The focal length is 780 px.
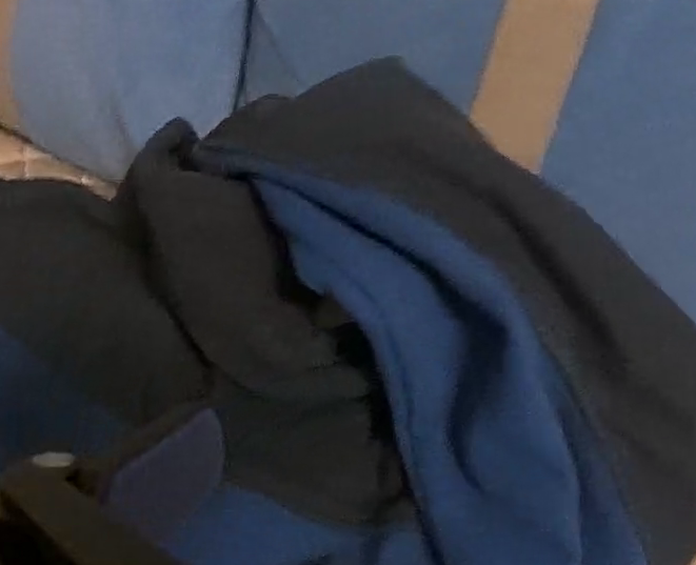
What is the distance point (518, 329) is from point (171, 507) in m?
0.229

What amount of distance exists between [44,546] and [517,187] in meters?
0.279

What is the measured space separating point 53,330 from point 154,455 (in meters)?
0.342

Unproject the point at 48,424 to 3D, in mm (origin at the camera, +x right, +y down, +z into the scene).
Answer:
(-157, 75, 385)

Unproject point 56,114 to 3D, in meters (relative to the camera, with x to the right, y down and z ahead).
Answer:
(-0.214, -0.117, 0.533)

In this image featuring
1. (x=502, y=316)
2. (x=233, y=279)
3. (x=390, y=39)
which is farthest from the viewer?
(x=390, y=39)

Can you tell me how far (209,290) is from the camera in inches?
14.62

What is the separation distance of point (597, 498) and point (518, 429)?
4.8 cm

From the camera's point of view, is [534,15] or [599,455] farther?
[534,15]

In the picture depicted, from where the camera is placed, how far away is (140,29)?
1.591ft

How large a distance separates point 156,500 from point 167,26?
1.412 ft

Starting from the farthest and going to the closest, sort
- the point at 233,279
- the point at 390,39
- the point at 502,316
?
the point at 390,39
the point at 233,279
the point at 502,316

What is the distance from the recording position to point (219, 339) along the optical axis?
0.375 metres

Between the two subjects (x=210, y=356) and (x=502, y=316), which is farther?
(x=210, y=356)

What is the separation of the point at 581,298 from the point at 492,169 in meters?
0.067

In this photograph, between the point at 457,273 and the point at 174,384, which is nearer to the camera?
the point at 457,273

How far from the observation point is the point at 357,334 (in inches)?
14.59

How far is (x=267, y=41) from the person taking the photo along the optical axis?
0.463 meters

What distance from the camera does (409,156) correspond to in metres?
0.333

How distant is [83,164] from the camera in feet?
1.811

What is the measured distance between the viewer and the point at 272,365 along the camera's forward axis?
1.221 ft

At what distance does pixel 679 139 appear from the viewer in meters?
0.365

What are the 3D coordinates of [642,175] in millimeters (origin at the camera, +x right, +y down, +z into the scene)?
(150, -55, 381)
